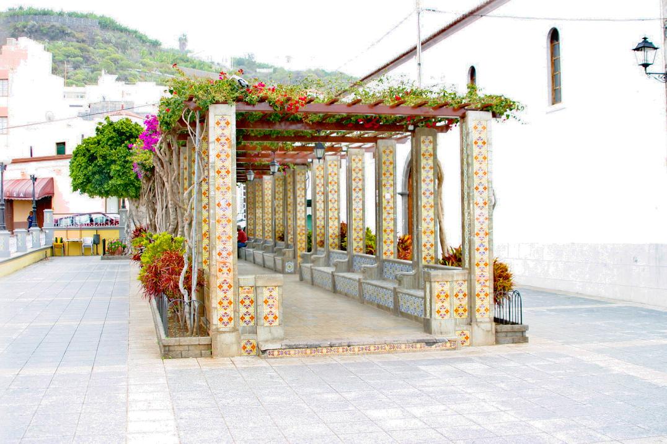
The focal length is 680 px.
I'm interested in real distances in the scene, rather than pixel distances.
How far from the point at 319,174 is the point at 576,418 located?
11.9m

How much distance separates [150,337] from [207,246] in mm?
1562

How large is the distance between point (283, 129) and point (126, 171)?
17.2m

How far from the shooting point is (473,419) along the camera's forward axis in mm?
5477

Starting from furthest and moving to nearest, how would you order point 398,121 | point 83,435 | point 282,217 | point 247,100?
1. point 282,217
2. point 398,121
3. point 247,100
4. point 83,435

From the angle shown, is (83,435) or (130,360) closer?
(83,435)

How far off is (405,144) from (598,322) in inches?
463

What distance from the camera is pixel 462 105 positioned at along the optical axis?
8750 mm

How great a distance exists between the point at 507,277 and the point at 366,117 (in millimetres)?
3018

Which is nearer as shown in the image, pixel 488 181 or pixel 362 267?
pixel 488 181

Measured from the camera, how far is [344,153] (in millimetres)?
16953

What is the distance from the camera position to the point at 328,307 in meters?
11.8

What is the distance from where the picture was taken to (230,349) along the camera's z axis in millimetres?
8070

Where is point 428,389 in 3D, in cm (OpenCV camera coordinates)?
(91, 160, 646)

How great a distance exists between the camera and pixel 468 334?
28.6 ft

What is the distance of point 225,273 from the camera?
8.09m

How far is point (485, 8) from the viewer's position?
1736 cm

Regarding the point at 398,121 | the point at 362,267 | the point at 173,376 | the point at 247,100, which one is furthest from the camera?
the point at 362,267

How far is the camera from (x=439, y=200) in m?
10.7

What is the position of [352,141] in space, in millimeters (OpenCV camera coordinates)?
(347, -1479, 12406)

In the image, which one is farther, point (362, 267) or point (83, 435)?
point (362, 267)

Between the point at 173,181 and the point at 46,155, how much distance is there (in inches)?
1337

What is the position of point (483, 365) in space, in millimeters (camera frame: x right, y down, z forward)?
(1684, 1604, 7574)
